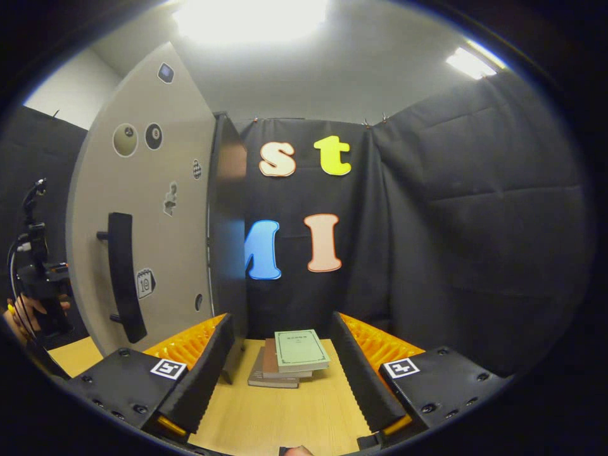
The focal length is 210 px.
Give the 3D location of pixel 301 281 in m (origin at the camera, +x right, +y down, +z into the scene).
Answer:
(-0.006, 0.257, 0.829)

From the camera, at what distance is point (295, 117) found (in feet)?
3.14

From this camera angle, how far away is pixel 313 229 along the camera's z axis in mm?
857

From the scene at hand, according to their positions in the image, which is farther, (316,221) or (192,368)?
(316,221)

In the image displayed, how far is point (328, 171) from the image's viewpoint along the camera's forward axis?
0.90m

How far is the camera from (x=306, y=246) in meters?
0.84

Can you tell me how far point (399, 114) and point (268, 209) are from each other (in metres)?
0.84

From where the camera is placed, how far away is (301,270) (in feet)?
2.73

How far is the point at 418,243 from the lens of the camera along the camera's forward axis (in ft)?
2.25

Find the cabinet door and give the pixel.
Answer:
(147, 208)

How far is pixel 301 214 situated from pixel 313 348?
1.947ft

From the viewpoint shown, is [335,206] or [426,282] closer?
[426,282]

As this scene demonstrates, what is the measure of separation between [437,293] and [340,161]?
77.7 centimetres

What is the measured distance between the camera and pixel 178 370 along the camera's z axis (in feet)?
0.17

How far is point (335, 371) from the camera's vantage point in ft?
1.58

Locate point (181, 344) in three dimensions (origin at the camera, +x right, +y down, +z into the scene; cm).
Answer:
(-6.7, 7.5, 8.0)

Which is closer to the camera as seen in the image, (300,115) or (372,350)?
(372,350)

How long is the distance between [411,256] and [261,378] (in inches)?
27.99
